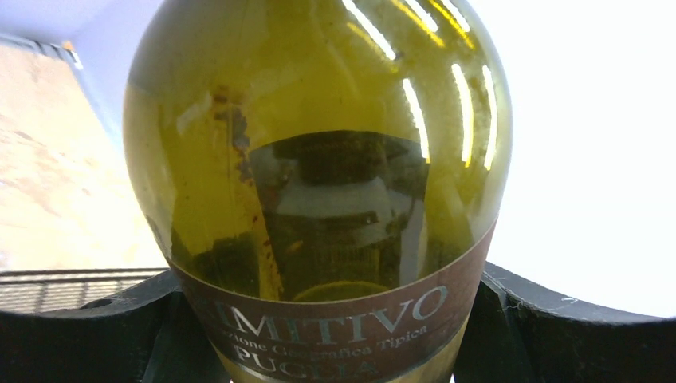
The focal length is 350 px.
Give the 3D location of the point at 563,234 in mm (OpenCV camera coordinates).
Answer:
(314, 54, 492)

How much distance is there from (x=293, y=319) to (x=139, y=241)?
0.673 metres

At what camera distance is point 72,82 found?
2.154ft

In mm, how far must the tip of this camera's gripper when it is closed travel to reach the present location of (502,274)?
66

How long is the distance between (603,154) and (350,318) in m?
0.532

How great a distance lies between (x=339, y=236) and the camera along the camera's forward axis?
0.057 m

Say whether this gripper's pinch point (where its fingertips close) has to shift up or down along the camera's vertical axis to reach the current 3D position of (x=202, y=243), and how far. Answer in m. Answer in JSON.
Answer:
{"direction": "up", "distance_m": 0.018}

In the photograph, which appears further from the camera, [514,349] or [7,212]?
[7,212]

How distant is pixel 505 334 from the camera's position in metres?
0.089

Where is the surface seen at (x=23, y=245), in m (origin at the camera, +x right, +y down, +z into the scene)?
(-0.431, 0.066, 0.459)

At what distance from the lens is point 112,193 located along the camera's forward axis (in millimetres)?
619

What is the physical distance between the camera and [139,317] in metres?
0.068

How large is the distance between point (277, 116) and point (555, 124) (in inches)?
20.50

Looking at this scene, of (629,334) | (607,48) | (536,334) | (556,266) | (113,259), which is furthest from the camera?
(113,259)

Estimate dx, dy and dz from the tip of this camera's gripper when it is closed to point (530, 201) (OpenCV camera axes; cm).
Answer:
(27.3, -1.9, 35.4)

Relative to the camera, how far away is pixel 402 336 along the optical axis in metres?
0.065

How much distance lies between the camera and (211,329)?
7.8cm

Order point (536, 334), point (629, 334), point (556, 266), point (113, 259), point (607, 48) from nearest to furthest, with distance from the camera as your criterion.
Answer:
point (629, 334)
point (536, 334)
point (607, 48)
point (556, 266)
point (113, 259)

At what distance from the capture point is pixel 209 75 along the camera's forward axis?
2.27 inches

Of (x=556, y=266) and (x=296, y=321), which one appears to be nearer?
(x=296, y=321)

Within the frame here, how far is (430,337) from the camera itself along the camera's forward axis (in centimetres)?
7.1

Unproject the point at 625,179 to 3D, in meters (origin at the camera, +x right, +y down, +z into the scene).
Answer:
(0.373, -0.022, 0.454)

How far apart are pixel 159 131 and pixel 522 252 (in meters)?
0.554

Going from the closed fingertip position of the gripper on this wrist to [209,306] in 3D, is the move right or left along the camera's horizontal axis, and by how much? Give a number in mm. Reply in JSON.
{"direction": "left", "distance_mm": 24}

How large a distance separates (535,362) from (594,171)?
492 mm

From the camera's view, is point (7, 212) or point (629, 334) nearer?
point (629, 334)

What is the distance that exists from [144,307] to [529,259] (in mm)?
547
